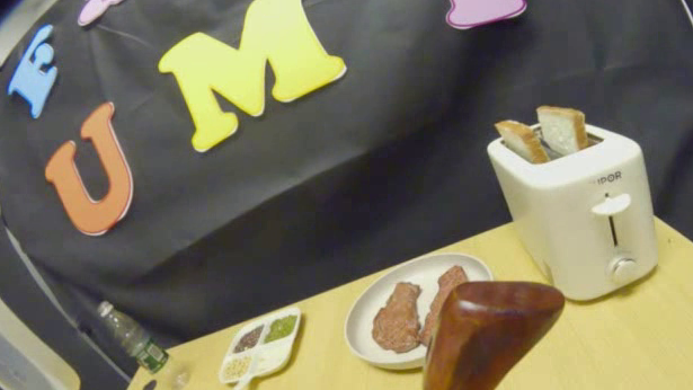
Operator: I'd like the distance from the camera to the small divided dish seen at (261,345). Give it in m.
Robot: 0.529 m
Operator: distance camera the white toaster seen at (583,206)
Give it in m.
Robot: 0.263 m
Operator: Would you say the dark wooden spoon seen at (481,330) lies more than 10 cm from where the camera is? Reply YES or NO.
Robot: NO
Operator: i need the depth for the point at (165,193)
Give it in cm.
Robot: 75.1 cm
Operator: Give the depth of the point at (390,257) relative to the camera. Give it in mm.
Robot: 719 mm
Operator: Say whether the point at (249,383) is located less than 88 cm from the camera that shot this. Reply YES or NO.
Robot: YES
